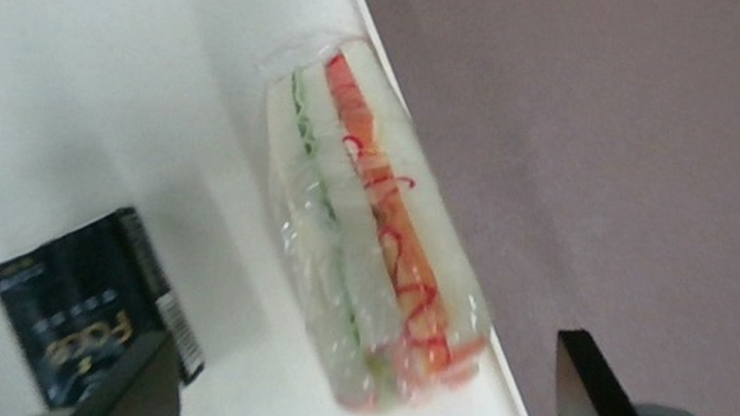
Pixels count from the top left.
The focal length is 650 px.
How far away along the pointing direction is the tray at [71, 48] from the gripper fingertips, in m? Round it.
0.14 m.

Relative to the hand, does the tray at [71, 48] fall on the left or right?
Left.

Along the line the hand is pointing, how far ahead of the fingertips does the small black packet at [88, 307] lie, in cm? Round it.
9 cm.

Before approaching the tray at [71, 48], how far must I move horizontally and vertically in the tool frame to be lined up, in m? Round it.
0.14 m to the left / 0.07 m up.

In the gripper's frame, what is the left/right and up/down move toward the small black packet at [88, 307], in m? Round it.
0.12 m to the left / 0.03 m down.

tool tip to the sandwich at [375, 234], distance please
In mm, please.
91 mm.

